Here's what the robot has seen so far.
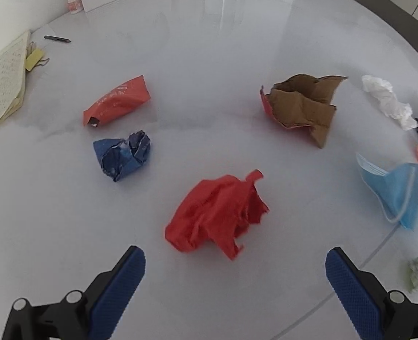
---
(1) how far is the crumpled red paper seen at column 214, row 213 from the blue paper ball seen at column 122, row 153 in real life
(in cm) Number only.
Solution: 10.0
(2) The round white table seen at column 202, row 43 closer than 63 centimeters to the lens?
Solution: yep
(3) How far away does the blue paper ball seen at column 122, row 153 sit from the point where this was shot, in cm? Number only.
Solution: 18.6
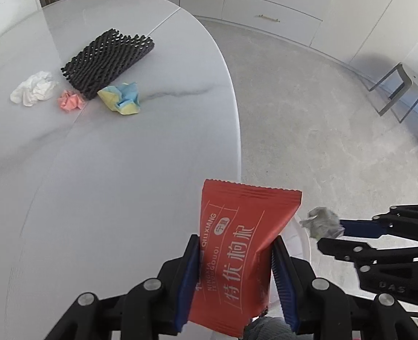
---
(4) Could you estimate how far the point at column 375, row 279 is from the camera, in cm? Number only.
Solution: 10.4
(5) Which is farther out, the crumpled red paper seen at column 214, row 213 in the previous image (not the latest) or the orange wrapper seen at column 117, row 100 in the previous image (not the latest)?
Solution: orange wrapper
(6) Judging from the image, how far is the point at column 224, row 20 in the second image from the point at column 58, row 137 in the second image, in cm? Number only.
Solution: 191.1
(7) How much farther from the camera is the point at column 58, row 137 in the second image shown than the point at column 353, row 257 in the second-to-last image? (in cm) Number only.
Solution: 8.5
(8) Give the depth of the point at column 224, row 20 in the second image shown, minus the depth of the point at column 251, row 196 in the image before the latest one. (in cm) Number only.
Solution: 148.5
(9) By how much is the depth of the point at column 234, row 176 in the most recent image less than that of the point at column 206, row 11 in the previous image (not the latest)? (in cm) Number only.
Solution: 9.8
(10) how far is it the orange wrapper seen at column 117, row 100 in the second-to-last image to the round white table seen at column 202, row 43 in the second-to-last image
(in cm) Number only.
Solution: 15.6
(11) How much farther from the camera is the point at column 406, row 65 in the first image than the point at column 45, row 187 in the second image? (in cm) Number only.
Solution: 9.6
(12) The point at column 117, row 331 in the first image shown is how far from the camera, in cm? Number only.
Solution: 14.4
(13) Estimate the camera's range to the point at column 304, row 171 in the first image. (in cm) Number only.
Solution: 20.4
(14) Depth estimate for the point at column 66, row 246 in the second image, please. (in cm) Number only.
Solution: 19.6
